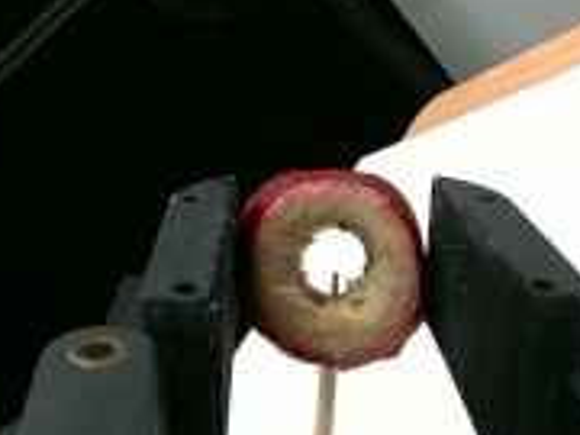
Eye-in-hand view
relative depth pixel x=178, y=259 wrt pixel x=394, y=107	-1.49 m.
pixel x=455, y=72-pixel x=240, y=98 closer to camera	Pixel x=240, y=98.
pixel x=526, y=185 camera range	0.37 m.
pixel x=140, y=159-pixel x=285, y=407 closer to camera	Pixel x=285, y=407.
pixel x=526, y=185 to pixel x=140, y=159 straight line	1.07 m.
